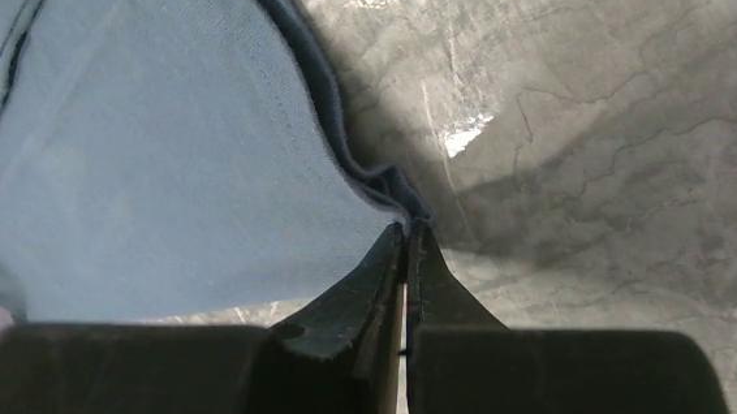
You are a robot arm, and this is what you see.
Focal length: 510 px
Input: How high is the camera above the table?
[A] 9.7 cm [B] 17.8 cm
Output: [A] 9.7 cm
